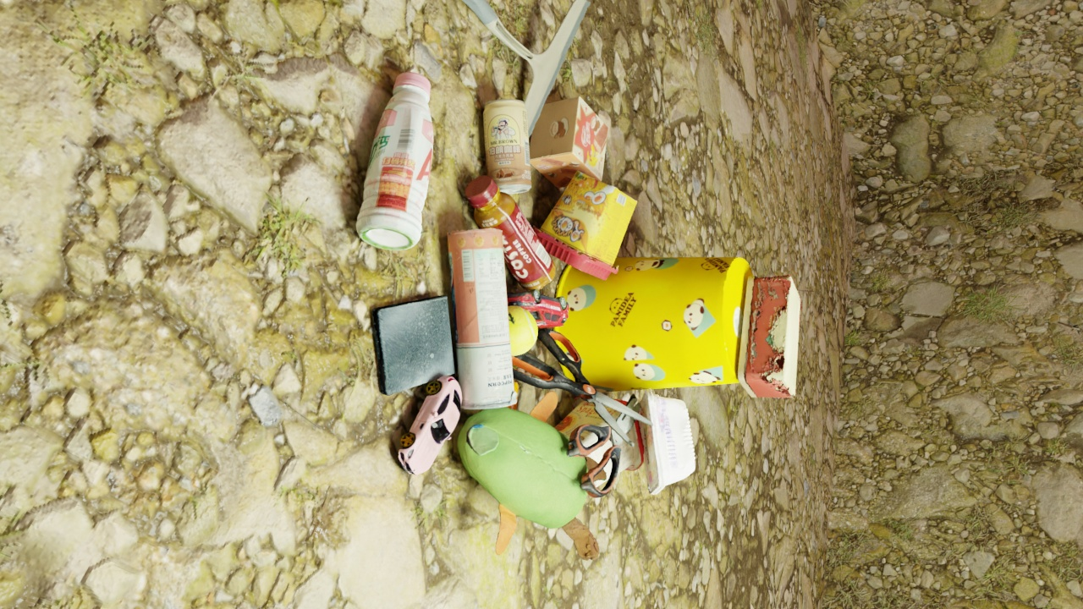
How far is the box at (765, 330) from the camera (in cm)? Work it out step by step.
Edge pixels: (772, 277), (766, 397)
Real size ≈ 17.3 cm
Size in the image = sqrt((772 - 766)^2 + (397 - 277)^2) = 120 px
Focal length ≈ 780 px
Depth = focal length * real size / size in the image = 780 * 17.3 / 120 = 112.5 cm
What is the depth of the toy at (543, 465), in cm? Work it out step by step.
Edge pixels: (501, 408), (501, 554)
Real size ≈ 18.3 cm
Size in the image = 554 - 408 = 146 px
Depth = focal length * real size / size in the image = 780 * 18.3 / 146 = 97.8 cm
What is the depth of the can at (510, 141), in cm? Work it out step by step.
Edge pixels: (504, 99), (510, 194)
Real size ≈ 12.6 cm
Size in the image = sqrt((510 - 504)^2 + (194 - 99)^2) = 95 px
Depth = focal length * real size / size in the image = 780 * 12.6 / 95 = 103.5 cm
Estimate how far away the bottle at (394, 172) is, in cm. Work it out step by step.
Edge pixels: (412, 71), (385, 249)
Real size ≈ 19.5 cm
Size in the image = sqrt((412 - 385)^2 + (249 - 71)^2) = 180 px
Depth = focal length * real size / size in the image = 780 * 19.5 / 180 = 84.5 cm
